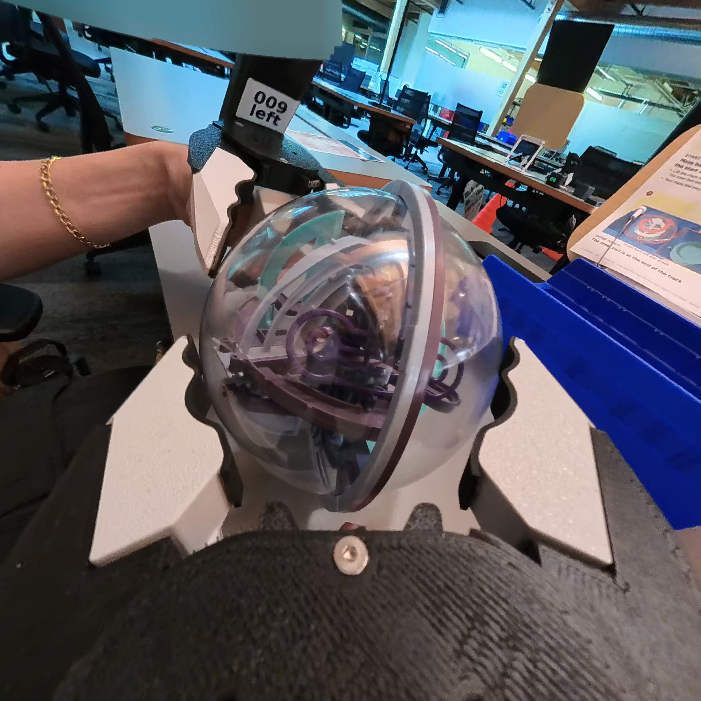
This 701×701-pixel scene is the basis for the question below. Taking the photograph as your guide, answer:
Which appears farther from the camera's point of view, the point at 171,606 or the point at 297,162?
the point at 297,162

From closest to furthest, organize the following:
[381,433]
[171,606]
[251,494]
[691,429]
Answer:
[171,606]
[381,433]
[251,494]
[691,429]

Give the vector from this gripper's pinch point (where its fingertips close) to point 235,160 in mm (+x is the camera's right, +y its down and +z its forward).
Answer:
(-72, -105, 31)

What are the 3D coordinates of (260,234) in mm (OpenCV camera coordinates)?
(-37, -48, 121)

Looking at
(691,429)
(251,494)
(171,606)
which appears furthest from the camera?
(691,429)

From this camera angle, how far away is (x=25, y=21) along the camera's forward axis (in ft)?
6.59

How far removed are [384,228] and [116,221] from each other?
0.811ft

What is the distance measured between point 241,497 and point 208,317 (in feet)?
0.24

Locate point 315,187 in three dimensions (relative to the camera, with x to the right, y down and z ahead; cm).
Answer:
(-2.8, -12.8, 23.1)

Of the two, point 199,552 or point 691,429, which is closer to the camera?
point 199,552

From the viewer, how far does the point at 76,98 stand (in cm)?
240.4

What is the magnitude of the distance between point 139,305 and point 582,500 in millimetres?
1541

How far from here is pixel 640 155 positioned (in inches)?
181.12

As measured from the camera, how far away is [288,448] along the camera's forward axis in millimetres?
108

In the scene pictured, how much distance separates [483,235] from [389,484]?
31.49 inches

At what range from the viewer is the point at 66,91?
2.36 m

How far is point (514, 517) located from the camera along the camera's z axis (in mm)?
60

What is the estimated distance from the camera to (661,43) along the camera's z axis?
14.968 ft

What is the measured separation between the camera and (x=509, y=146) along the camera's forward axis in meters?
4.96

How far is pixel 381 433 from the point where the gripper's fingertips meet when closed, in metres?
0.07

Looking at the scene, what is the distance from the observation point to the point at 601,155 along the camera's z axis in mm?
2187

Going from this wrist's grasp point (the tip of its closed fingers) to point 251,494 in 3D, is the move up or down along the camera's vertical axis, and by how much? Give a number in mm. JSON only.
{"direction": "down", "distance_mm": 102}

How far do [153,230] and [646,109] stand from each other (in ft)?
24.84

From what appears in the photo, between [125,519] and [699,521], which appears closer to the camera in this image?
[125,519]

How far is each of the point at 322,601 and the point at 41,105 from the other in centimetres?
426.4

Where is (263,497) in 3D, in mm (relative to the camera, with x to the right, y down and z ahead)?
(-53, 90, 180)

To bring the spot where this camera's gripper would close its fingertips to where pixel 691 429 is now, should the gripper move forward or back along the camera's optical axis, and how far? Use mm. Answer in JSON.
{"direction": "forward", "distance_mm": 59}
